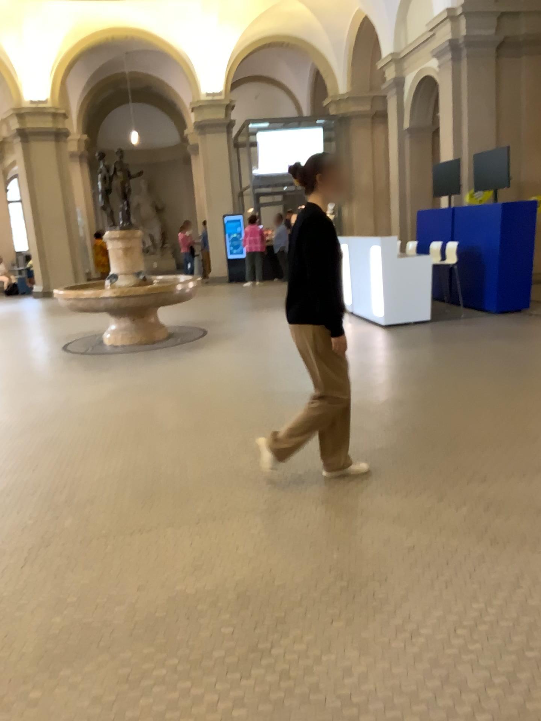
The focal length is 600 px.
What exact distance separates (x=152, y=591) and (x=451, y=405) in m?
2.80

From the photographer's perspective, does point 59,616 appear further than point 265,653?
Yes

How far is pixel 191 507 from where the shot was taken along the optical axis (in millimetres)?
3154

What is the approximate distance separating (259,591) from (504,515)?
4.06ft

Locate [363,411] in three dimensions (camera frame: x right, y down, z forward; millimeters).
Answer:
(688, 396, 4527)

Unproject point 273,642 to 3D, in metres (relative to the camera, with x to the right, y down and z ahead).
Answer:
(0.01, 0.98, 2.09)

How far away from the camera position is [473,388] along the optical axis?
4848mm

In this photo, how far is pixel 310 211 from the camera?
293 cm

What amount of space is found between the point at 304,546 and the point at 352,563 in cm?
25

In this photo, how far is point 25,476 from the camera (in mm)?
3746

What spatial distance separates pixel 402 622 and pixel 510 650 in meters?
0.36

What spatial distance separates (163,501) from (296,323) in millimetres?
1189

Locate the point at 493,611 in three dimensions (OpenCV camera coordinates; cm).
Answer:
(80, 91, 217)

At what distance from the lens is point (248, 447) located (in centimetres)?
393

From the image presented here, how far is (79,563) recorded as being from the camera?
269cm

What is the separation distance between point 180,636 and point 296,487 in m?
1.25

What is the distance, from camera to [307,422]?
3.18m

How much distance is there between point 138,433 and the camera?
435 cm

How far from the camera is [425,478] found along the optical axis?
3285 mm
